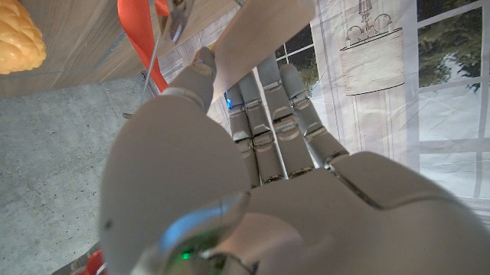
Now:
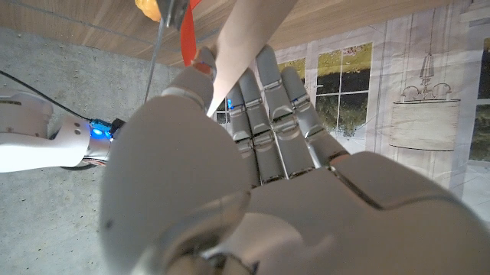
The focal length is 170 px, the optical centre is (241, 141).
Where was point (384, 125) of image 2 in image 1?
[337, 77]
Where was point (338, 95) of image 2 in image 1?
[285, 57]
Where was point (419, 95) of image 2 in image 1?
[362, 35]
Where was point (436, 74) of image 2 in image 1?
[373, 5]
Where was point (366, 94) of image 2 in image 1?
[312, 48]
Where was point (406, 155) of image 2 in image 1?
[363, 101]
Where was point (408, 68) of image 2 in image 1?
[346, 6]
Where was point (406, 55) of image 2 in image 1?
out of view
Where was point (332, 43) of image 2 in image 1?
out of view
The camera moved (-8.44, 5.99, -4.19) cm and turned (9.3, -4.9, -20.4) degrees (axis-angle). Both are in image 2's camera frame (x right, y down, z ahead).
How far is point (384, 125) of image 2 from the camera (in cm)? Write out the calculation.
In image 1: (337, 77)
Lens distortion: small, but non-square pixels can throw off triangulation
Depth by eye ≈ 47.6 cm
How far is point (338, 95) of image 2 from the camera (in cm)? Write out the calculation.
In image 1: (285, 57)
Lens distortion: small, but non-square pixels can throw off triangulation
Depth by eye ≈ 54.8 cm
